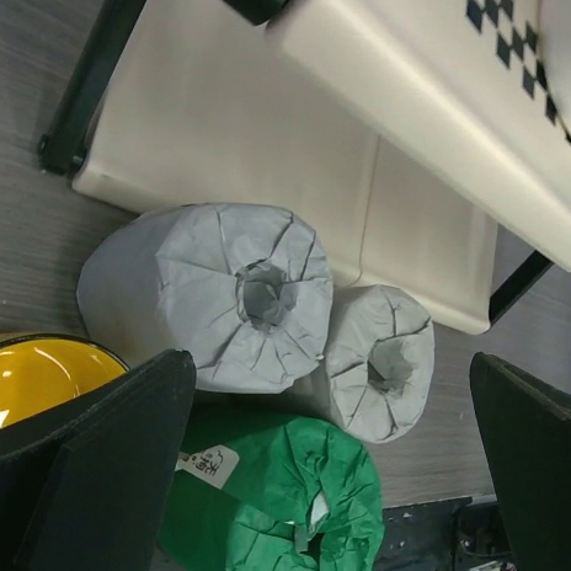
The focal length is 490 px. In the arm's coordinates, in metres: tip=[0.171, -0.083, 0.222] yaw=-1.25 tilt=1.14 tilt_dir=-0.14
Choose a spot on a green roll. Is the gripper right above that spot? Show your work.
Green roll: at (273, 510)
Going straight down, the gripper lands at: (101, 345)
Error right in the image ≈ 0.046 m
Error up in the image ≈ -0.081 m
Image right, in the arm's axes = (cos(yaw), sin(yaw)) = (cos(-1.25), sin(-1.25)) = (0.315, -0.949)
Image up, in the arm's axes = (-sin(yaw), cos(yaw)) = (0.949, 0.315)
Move = error right × image right + error up × image up = 0.046 × (0.315, -0.949) + (-0.081) × (0.949, 0.315) = (-0.062, -0.069) m
New position = tip + move = (0.171, -0.083) + (-0.062, -0.069) = (0.109, -0.152) m
Length of the move = √((-0.062)² + (-0.069)²) = 0.093 m
Lined up (within 0.02 m)? 0.093 ≥ 0.02, so no
